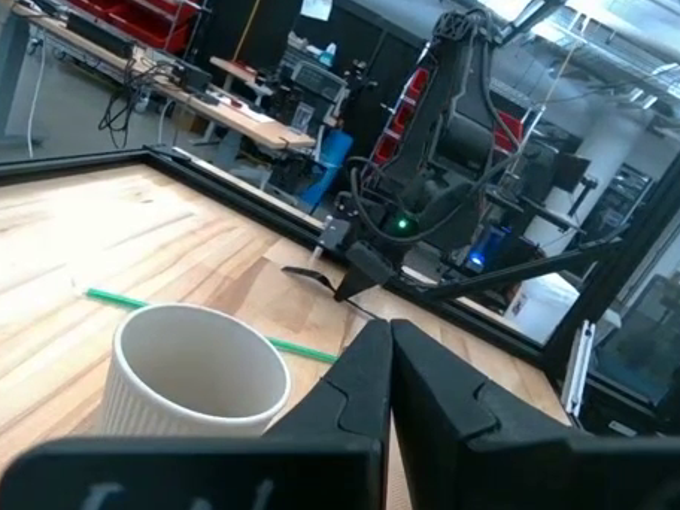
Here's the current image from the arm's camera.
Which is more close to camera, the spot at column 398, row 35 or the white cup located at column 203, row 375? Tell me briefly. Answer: Going with the white cup located at column 203, row 375.
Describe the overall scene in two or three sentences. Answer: A robot's wrist camera looks across a light wooden tabletop with a dark frame around its edge, where a cup stands near a thin green stick-like item. Another black robotic arm with cables reaches over the far side of the table. Behind it is a cluttered workshop with desks, equipment and red bins.
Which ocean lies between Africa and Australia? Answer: The Indian Ocean
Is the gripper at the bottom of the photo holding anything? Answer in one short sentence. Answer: No, its black fingers are closed together with nothing visible between them.
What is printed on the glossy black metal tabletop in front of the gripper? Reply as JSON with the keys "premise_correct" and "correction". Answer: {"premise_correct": false, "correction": "The tabletop is not black metal; it is light-coloured wood."}
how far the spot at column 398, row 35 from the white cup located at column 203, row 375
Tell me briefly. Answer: Just about 4.24 metres.
